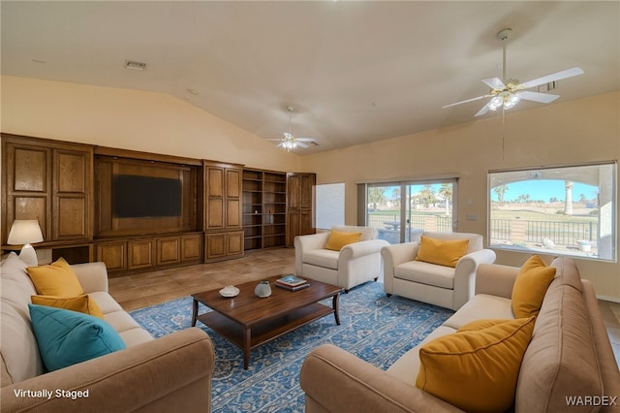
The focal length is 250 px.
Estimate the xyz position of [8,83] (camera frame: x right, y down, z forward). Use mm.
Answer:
(-4579, -1859, 3844)

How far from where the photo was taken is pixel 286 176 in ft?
24.3

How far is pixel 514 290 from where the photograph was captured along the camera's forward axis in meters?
1.96

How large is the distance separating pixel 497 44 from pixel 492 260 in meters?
2.50

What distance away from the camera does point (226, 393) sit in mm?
1744

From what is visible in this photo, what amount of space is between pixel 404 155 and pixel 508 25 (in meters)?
3.13

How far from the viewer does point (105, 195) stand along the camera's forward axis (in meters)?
4.65

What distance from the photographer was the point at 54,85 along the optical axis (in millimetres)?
4184

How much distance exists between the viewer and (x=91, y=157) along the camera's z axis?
412 centimetres

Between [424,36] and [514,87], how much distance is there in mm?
1087

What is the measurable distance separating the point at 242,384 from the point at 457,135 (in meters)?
5.22

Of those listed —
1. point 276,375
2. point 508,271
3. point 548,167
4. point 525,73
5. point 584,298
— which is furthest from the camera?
point 548,167

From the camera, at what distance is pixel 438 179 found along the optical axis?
5.17m

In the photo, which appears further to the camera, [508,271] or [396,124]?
[396,124]

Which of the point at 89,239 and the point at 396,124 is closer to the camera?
the point at 89,239

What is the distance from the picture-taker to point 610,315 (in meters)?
3.01

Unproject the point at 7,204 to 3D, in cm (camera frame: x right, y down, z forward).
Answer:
(-418, -3, 350)

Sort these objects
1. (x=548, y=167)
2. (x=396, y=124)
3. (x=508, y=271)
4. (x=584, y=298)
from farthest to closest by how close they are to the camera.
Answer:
(x=396, y=124), (x=548, y=167), (x=508, y=271), (x=584, y=298)

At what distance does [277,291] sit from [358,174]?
453 cm

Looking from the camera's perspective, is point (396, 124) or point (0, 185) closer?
point (0, 185)

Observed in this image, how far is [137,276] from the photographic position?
4504 millimetres

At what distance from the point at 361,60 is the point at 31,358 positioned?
12.9 ft

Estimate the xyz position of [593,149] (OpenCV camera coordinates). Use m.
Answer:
(4.06, -0.81, 3.63)
